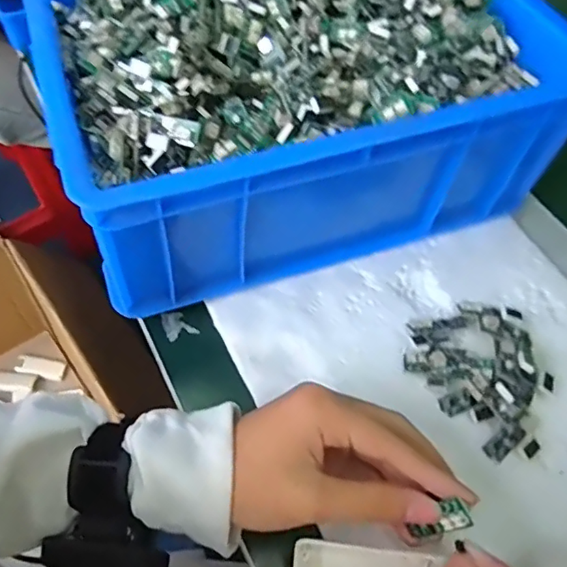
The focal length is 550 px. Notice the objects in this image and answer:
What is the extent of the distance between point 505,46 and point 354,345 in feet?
0.748

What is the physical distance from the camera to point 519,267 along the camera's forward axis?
43.1 centimetres

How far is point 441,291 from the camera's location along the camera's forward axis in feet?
1.352

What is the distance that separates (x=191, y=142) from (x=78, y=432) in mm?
180

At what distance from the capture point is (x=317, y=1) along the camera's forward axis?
0.403 metres

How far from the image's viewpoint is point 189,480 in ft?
0.905

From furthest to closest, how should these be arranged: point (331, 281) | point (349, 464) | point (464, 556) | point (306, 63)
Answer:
1. point (331, 281)
2. point (306, 63)
3. point (349, 464)
4. point (464, 556)

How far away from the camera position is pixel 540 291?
0.423 m

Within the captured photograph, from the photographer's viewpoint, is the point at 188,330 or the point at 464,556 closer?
the point at 464,556

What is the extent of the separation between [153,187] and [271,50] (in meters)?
0.144

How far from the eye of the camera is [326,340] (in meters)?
0.383

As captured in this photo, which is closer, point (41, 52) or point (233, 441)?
point (233, 441)

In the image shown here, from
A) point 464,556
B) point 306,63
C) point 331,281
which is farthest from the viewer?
point 331,281

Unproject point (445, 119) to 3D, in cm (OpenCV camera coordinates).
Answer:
(9.2, -9.4, 32.9)

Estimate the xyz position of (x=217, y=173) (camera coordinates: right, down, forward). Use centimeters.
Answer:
(-3.6, -5.9, 29.3)

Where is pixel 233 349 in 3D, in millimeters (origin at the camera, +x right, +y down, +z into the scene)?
(-36, 46, 378)

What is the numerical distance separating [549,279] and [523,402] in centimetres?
10.9

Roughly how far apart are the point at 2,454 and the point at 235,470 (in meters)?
0.125

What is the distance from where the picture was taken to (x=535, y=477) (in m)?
0.349

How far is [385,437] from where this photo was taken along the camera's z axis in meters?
0.289

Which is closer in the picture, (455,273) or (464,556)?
(464,556)

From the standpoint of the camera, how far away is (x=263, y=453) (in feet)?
0.925
